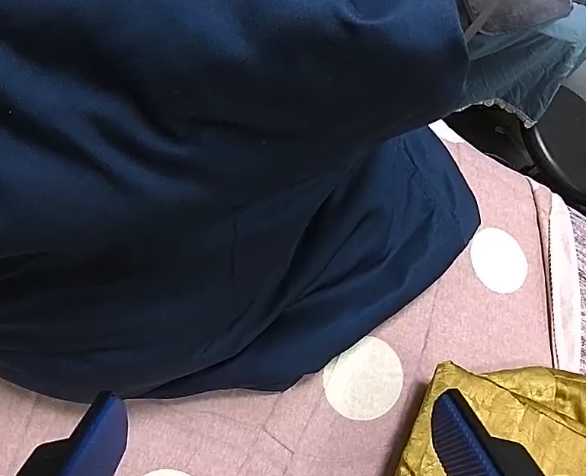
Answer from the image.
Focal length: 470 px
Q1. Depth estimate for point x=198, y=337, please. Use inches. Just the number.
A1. 10.5

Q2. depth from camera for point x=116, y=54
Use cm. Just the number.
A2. 12.2

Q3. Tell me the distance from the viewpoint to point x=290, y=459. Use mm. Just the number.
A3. 342

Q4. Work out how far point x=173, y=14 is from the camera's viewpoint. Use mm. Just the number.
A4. 117

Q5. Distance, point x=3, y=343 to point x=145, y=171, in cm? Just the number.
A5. 15.6

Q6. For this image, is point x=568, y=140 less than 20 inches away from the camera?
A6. No

